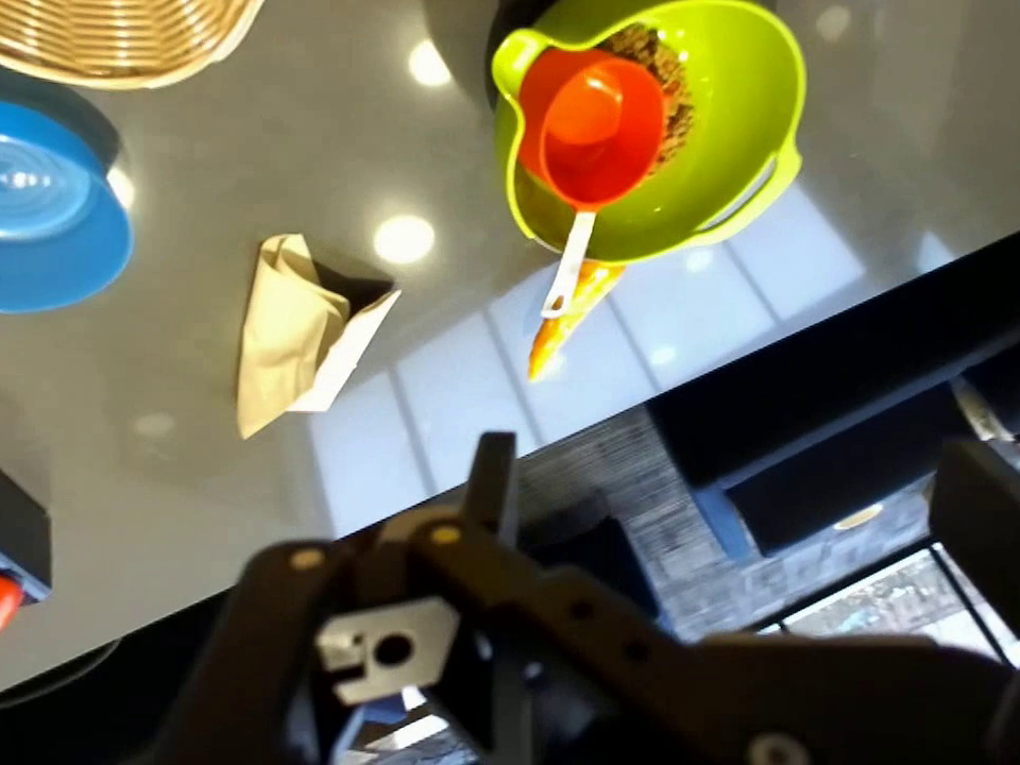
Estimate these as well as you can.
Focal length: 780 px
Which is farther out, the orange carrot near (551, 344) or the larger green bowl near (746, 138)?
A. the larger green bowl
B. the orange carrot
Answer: B
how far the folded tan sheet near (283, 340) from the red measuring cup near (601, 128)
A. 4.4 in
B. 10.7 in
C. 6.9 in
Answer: B
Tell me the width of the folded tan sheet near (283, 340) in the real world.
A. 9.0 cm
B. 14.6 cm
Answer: A
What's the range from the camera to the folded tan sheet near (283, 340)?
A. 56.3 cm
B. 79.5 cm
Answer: A
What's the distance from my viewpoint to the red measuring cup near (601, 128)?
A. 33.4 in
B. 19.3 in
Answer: B
